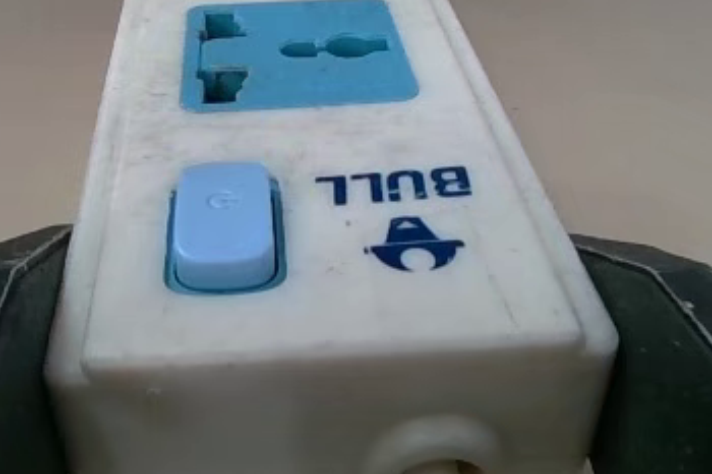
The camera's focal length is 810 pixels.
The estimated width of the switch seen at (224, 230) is 10 mm.
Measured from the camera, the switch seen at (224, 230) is 83 mm away.
